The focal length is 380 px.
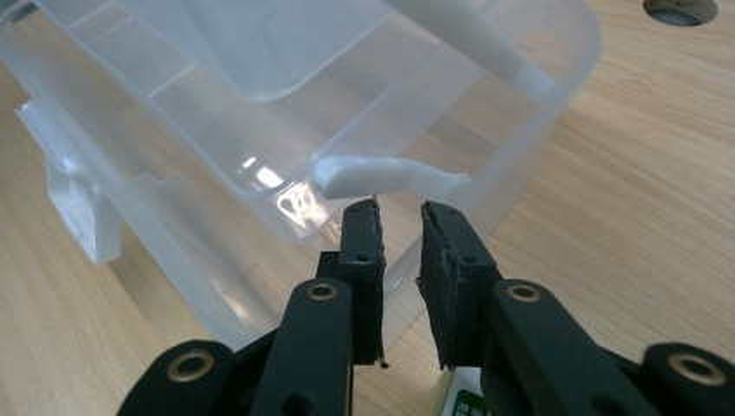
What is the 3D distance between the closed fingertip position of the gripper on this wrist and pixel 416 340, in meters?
0.104

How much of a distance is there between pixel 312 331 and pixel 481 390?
0.042m

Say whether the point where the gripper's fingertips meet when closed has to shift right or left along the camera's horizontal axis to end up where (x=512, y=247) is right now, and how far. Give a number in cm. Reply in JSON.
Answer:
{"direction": "right", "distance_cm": 7.4}

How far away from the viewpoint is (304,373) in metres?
0.053

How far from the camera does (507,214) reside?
0.223 meters

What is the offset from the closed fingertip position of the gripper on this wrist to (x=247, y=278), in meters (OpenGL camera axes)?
(-0.081, -0.034, -0.116)

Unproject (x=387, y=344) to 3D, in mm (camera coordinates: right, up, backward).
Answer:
(11, -69, -192)

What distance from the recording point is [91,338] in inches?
8.59

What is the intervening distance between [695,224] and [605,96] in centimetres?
10.3

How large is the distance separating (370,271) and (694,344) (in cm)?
19.1

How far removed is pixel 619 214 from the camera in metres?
0.214

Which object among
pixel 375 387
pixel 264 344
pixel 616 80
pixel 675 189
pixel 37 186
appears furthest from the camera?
pixel 37 186

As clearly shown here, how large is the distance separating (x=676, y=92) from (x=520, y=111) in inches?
4.07

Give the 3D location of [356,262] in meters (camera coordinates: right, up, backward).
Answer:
(-0.002, -0.011, -0.078)

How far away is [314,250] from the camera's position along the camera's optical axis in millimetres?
236

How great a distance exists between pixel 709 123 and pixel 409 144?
188 mm

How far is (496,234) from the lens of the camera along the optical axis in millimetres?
217

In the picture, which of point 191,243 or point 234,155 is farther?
point 234,155

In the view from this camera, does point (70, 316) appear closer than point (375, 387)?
No

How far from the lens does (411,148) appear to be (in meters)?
0.256

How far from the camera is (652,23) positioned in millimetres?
287

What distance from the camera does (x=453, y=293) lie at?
7.6 cm

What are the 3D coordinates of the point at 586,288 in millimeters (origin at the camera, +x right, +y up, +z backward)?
(116, -42, -196)

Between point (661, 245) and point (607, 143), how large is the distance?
7.2cm

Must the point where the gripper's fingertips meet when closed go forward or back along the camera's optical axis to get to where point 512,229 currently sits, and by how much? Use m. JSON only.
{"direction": "forward", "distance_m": 0.105}

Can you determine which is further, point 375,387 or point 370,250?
point 375,387

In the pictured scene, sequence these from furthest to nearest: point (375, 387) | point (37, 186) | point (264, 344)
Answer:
point (37, 186)
point (375, 387)
point (264, 344)
